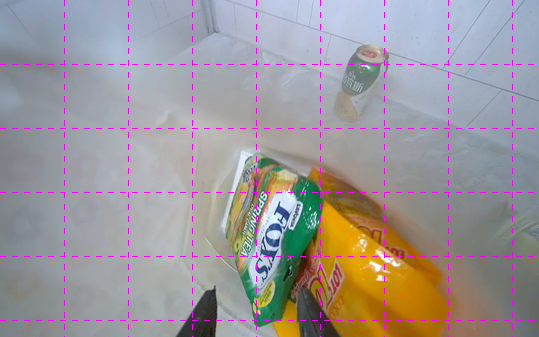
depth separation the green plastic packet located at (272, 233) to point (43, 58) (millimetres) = 235
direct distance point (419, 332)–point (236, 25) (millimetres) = 762
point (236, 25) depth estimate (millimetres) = 664
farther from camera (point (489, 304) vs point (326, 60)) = point (326, 60)
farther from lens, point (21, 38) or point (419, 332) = point (21, 38)
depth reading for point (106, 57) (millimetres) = 521
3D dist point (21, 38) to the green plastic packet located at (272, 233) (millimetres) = 604
